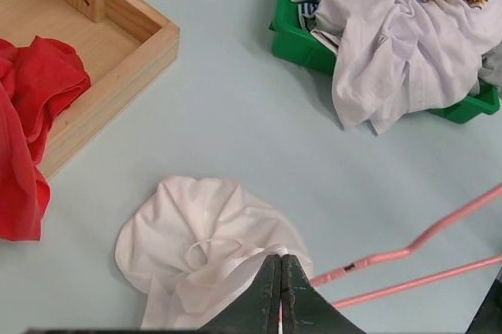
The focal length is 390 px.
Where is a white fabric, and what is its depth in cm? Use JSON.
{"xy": [196, 244], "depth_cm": 40.3}
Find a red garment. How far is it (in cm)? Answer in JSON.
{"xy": [16, 89], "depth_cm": 33.4}
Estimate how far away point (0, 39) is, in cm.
38.2
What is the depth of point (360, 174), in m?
0.534
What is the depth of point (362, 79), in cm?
51.0
